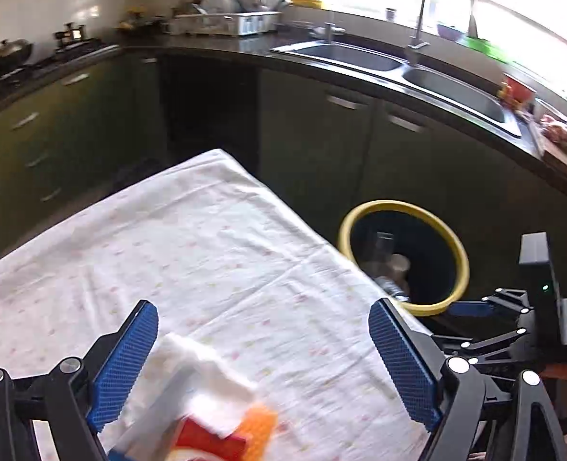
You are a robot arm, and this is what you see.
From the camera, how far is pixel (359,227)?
0.509 m.
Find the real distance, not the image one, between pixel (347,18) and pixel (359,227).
roughly 1.078 m
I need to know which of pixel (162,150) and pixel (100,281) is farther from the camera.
Pixel (162,150), it's more distant.
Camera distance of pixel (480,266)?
About 0.768 m from the camera.
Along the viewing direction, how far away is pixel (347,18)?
That's 1.036 m.
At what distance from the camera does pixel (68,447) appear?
Depth: 0.038 m.
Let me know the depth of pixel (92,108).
Pixel (92,108) sits about 1.155 m away.
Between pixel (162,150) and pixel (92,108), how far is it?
~0.474 m
